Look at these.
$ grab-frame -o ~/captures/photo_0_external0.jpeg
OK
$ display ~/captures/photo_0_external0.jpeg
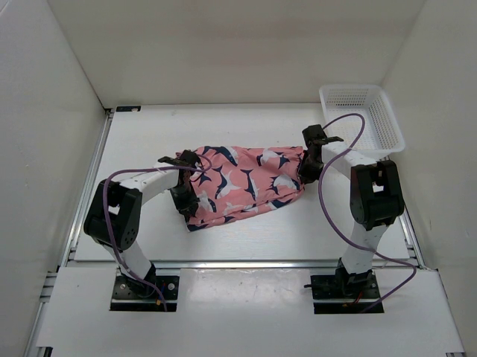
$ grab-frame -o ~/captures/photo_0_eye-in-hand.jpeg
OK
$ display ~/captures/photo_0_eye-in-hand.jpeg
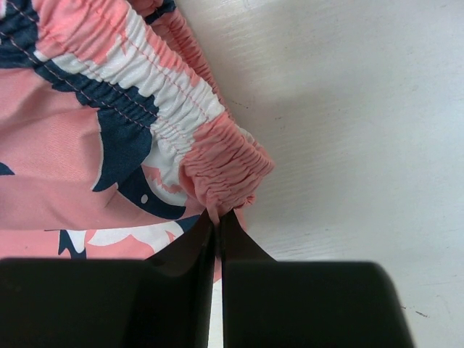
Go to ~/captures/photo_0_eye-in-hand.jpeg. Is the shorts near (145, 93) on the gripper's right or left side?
left
